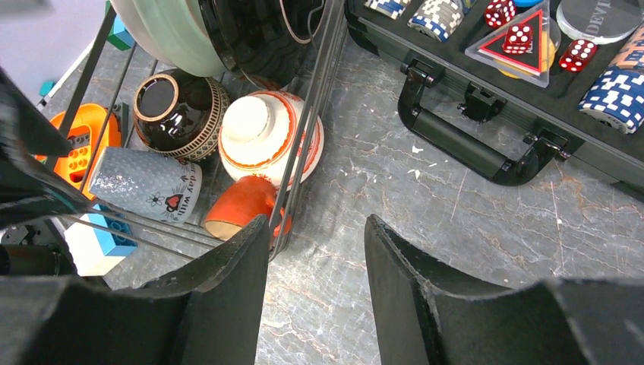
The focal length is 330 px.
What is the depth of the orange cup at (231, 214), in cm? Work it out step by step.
Actual size ≈ 7.0 cm
Edges: (210, 233), (270, 183)
Size in pixels = √((270 - 210)² + (233 - 183)²) = 78 px
Depth = focal length · actual size / size in pixels = 330 · 7.0 / 78 = 29.6 cm
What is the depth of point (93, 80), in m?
0.493
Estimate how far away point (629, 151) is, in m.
0.232
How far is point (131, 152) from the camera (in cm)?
31.1
